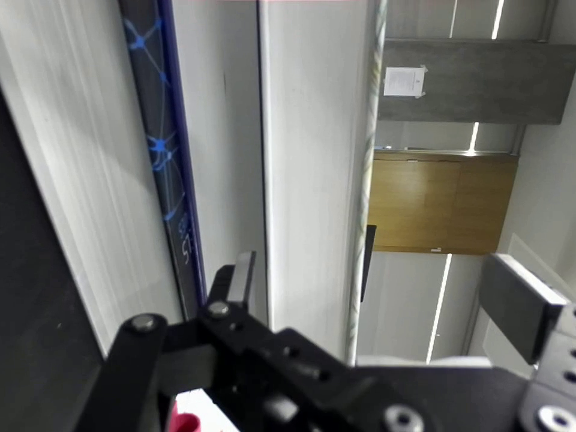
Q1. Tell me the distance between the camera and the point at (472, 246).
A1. 421.0 cm

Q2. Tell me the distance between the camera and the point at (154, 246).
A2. 16.6 cm

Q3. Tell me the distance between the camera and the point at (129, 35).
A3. 11.8 cm

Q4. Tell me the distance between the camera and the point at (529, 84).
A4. 320.4 cm

